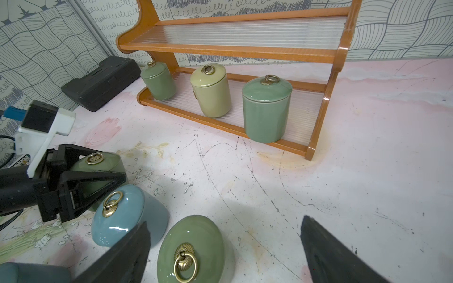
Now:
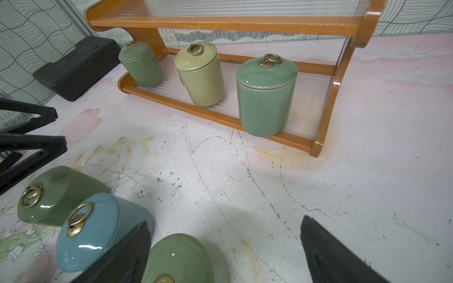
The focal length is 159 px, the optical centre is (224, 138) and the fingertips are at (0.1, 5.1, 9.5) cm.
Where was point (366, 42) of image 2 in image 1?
[340, 68]
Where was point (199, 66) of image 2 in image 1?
[210, 83]
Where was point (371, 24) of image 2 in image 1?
[342, 56]
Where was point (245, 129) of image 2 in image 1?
[249, 136]
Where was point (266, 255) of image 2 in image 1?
[266, 242]
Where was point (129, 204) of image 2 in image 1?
[150, 197]
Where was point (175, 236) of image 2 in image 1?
[192, 216]
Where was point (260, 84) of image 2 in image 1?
[261, 98]
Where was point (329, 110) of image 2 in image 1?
[321, 121]
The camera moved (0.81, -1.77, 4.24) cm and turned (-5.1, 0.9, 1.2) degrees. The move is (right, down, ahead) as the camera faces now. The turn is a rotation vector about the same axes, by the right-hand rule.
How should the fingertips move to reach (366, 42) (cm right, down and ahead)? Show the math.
Same point in image 1: (340, 68)
Lens distortion: small
Without the rotation = (340, 68) rotated by (5.1, -0.9, -1.2) degrees = (340, 49)
Disparity in x = 340 - 366 = -26 px
Pixels from centre = 340 - 224 = 116 px
Depth = (focal length * move right - pixels from centre * move ahead) / disparity = (159 * 0.81 - 116 * 4.24) / (-26) = (128.79 - 491.84) / (-26) = -363.05 / (-26) = 14.0 cm
Right of the camera: about 12.6 cm
Down from the camera: about -7.9 cm
From the fingertips = (right, down, depth) - fingertips = (12.6, -7.9, 14.0) - (0.1, 5.1, 9.5) = (12.5, -13.0, 4.5) cm
Between the fingers? no
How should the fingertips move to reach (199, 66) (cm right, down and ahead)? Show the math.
Same point in image 1: (210, 83)
Lens distortion: small
Without the rotation = (210, 83) rotated by (5.1, -0.9, -1.2) degrees = (206, 67)
Disparity in x = 206 - 199 = 7 px, too small to triangulate
Depth by eye: about 26.2 cm
Right of the camera: about -4.1 cm
Down from the camera: about -11.1 cm
From the fingertips = (right, down, depth) - fingertips = (-4.1, -11.1, 26.2) - (0.1, 5.1, 9.5) = (-4.2, -16.2, 16.7) cm
Between the fingers? no
